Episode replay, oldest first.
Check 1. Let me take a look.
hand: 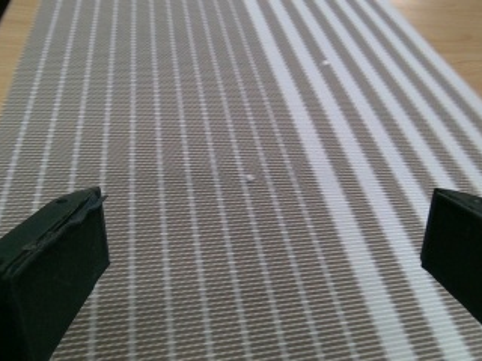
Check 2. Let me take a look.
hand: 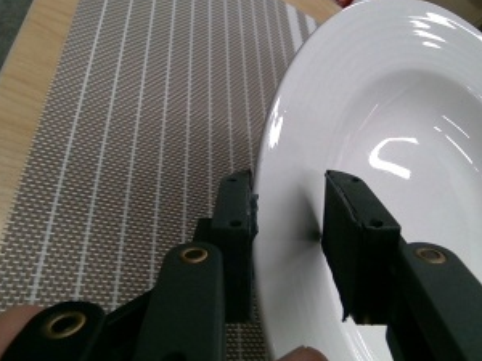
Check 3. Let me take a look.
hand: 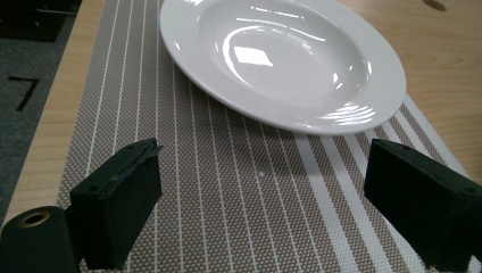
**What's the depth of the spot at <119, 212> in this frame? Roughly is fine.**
6 centimetres, roughly.

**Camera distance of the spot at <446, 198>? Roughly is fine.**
The camera is 6 centimetres from the spot at <446, 198>.

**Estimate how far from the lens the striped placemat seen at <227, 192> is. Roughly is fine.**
15 centimetres or so.

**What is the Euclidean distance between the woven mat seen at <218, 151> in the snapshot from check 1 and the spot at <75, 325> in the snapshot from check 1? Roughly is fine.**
It comes to 10 centimetres.

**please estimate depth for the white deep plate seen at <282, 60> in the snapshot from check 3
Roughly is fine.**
24 centimetres from the camera.

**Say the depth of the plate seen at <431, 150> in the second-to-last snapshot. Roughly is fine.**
Depth: 18 centimetres.

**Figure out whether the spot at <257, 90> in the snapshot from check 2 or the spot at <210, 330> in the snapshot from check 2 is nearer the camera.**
The spot at <210, 330> in the snapshot from check 2 sits closer.

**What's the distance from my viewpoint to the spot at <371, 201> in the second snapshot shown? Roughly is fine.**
It's about 8 centimetres away.

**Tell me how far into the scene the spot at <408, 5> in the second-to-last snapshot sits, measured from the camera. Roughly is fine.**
Around 16 centimetres.

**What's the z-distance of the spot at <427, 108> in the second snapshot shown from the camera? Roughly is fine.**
The depth is 17 centimetres.

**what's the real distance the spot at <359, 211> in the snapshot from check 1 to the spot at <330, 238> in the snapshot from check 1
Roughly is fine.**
Best guess: 2 centimetres.

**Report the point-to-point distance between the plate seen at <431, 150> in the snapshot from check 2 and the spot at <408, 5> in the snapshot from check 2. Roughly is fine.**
That's roughly 7 centimetres.

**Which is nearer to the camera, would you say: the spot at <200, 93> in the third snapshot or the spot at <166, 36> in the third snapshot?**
Looks like the spot at <166, 36> in the third snapshot.

